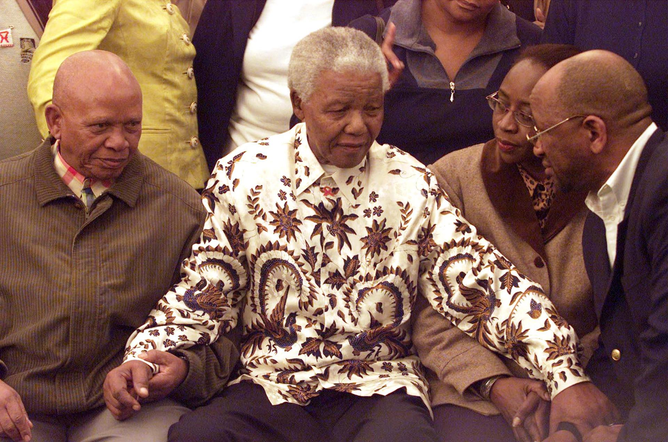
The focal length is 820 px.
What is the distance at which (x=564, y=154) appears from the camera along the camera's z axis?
8.14ft

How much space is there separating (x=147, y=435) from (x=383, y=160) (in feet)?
3.91

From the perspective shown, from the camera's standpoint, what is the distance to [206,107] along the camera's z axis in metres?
3.68

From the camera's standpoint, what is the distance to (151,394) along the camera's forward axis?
8.47 feet

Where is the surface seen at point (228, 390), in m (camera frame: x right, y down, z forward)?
(-0.35, 0.57, 2.77)

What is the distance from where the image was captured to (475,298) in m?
2.77

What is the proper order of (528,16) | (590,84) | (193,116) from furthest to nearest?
(528,16), (193,116), (590,84)

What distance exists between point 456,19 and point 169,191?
4.38 ft

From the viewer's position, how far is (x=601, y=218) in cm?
254

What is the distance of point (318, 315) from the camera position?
271 centimetres

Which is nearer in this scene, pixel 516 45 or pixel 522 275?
pixel 522 275

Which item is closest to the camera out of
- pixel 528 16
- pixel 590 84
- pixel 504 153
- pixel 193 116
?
pixel 590 84

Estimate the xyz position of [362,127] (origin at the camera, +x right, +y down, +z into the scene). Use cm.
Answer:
(9, -30, 263)

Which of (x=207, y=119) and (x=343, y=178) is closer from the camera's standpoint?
(x=343, y=178)

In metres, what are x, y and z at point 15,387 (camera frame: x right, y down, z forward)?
(-0.99, 0.52, 2.57)

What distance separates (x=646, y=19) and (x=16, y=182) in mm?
2309

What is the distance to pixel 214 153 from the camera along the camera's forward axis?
372 centimetres

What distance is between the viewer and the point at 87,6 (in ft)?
10.2

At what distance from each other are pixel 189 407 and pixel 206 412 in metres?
0.18

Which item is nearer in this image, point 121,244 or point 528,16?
point 121,244

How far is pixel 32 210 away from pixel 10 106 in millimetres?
863

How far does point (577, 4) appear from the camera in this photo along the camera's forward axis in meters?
3.19

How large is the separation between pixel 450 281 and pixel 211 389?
87 cm
